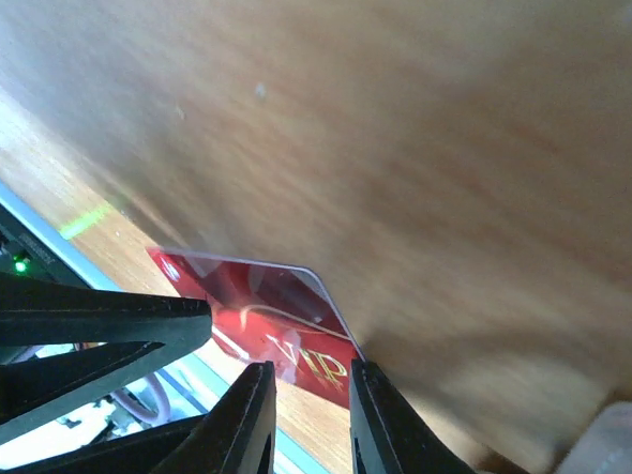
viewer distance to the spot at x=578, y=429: 2.4 in
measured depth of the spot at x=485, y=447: 3.2 in
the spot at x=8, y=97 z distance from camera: 5.2 in
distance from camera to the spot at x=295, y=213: 2.8 in
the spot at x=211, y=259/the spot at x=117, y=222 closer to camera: the spot at x=211, y=259
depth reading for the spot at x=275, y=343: 4.5 in
